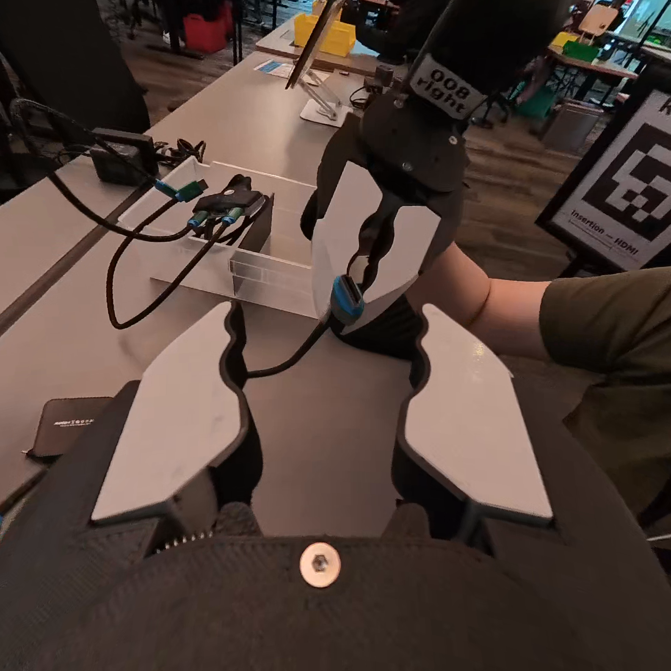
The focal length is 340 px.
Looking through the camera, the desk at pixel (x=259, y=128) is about 99.6 cm away.
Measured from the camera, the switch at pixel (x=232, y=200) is 44.2 cm away.
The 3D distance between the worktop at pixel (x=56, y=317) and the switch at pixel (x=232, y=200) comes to 26.9 cm.
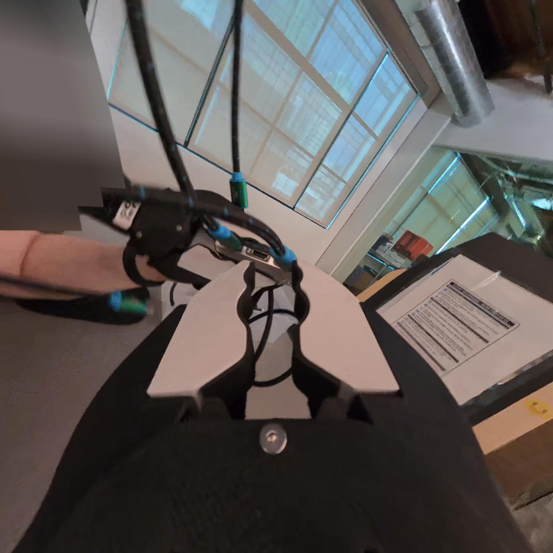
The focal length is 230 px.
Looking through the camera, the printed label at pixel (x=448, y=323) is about 43.8 cm away.
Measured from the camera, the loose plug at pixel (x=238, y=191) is 22.5 cm away.
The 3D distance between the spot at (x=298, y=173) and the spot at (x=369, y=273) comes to 195.8 cm.
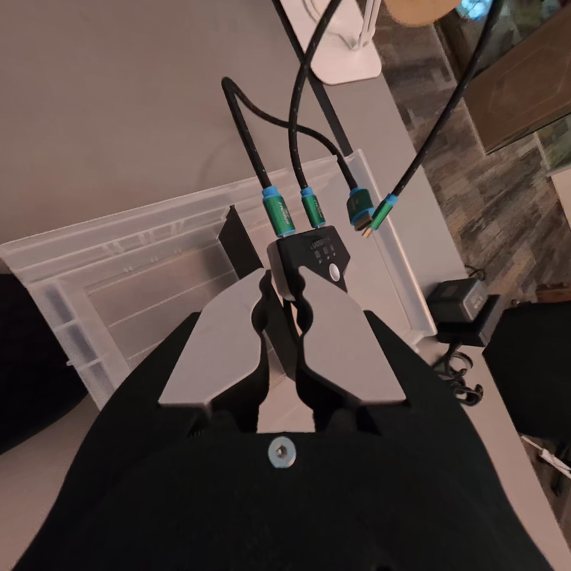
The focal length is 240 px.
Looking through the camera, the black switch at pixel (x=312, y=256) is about 16.9 cm away.
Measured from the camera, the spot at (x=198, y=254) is 26.0 cm away.
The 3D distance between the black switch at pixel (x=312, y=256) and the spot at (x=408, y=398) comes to 11.7 cm.
